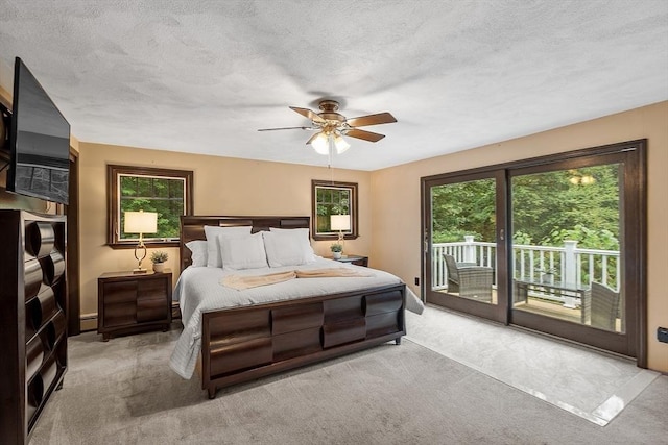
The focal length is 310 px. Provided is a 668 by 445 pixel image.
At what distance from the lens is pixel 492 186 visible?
411 centimetres

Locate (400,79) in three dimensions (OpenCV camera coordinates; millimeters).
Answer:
(470, -1014, 2201)

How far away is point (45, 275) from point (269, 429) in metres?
1.85

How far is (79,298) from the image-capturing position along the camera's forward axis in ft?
12.2

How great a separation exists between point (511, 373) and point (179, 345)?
2725 mm

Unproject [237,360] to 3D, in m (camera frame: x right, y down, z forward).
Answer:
(-0.75, 1.08, 2.42)

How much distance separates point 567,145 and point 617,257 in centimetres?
124

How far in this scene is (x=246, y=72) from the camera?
2088 millimetres

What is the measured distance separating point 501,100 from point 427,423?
2.54 meters

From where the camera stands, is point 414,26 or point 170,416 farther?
point 170,416

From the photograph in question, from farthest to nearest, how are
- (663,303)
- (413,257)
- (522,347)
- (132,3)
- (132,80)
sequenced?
(413,257)
(522,347)
(663,303)
(132,80)
(132,3)

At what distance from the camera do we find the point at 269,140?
3771 mm

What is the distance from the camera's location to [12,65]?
78.9 inches

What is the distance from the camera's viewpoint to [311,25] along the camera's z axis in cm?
160

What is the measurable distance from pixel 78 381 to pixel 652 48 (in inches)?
183

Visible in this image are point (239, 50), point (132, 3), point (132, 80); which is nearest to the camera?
point (132, 3)

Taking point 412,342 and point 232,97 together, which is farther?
point 412,342

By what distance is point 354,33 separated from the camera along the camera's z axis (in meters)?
1.67

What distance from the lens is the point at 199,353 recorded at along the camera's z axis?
2354 mm

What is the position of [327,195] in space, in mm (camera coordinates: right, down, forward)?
(-124, -496, 5676)

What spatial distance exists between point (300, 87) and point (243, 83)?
1.34 ft

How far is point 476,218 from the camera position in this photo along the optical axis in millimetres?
4363

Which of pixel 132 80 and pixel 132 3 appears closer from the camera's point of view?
pixel 132 3
